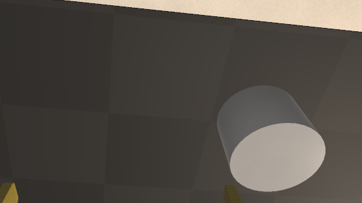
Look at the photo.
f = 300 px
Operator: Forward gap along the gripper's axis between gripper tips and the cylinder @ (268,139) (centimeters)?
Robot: Approximately 1.9 cm.
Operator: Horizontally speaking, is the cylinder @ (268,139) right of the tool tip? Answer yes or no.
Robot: Yes.
